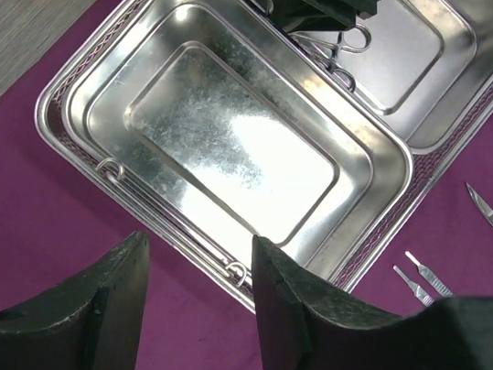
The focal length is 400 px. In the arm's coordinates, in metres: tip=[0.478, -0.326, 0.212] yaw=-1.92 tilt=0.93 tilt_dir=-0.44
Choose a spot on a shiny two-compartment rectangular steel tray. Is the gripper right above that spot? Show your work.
Shiny two-compartment rectangular steel tray: pixel (192, 111)
Spot straight below the gripper: (180, 227)
Offset right in the picture ≈ 0.013 m
Offset up in the picture ≈ 0.093 m
Picture right, in the arm's axes = (cos(yaw), sin(yaw)) = (cos(-1.92), sin(-1.92)) = (-0.342, -0.940)
Picture up, in the arm's axes = (-sin(yaw), cos(yaw)) = (0.940, -0.342)
Move = offset right * picture right + offset up * picture up = 0.013 * (-0.342, -0.940) + 0.093 * (0.940, -0.342) = (0.083, -0.044) m
Target = tip + move = (0.478, -0.326) + (0.083, -0.044) = (0.561, -0.370) m
Distance to move = sqrt(0.083^2 + (-0.044)^2) = 0.094 m
Lined up (within 0.02 m)? 0.094 >= 0.02, so no
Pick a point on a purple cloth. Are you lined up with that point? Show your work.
Purple cloth: pixel (1, 222)
Spot straight below the gripper: (180, 227)
Offset right in the picture ≈ -0.141 m
Offset up in the picture ≈ 0.002 m
Picture right, in the arm's axes = (cos(yaw), sin(yaw)) = (cos(-1.92), sin(-1.92)) = (-0.342, -0.940)
Picture up, in the arm's axes = (-sin(yaw), cos(yaw)) = (0.940, -0.342)
Move = offset right * picture right + offset up * picture up = -0.141 * (-0.342, -0.940) + 0.002 * (0.940, -0.342) = (0.050, 0.132) m
Target = tip + move = (0.478, -0.326) + (0.050, 0.132) = (0.528, -0.194) m
Distance to move = sqrt(0.050^2 + 0.132^2) = 0.141 m
Lined up (within 0.02 m)? 0.141 >= 0.02, so no
